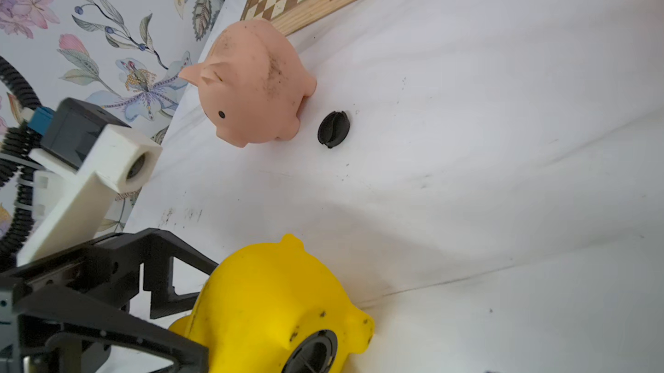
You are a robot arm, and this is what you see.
The real-world width of the pink piggy bank near <253, 82> is close to 10.8 centimeters.
The distance between the camera and the pink piggy bank near <253, 82> comes out to 28.9 centimeters.
